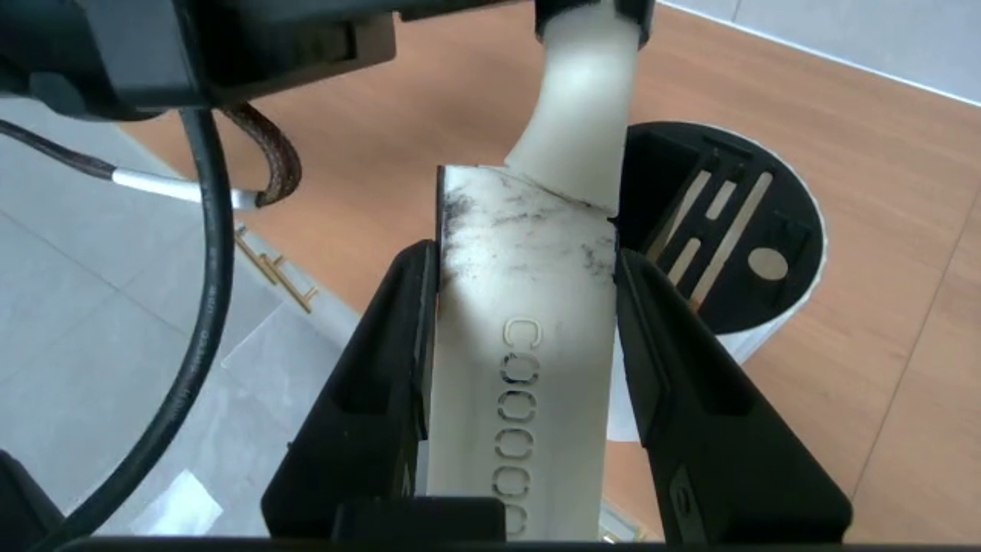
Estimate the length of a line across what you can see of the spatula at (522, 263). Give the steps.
True span ≈ 4.4 cm
Edges: (441, 255), (613, 273)
Span in pixels = √((613 − 441)² + (273 − 255)²) = 173 px
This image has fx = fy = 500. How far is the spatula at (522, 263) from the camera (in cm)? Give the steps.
Distance from the camera = focal length × true span ÷ span in pixels = 500 × 4.4 ÷ 173 = 12.7 cm
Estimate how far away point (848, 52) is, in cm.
56.2
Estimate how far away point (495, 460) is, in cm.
12.4
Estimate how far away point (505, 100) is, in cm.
64.9
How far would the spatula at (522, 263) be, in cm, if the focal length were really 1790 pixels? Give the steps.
Distance from the camera = focal length × true span ÷ span in pixels = 1790 × 4.4 ÷ 173 = 45.5 cm
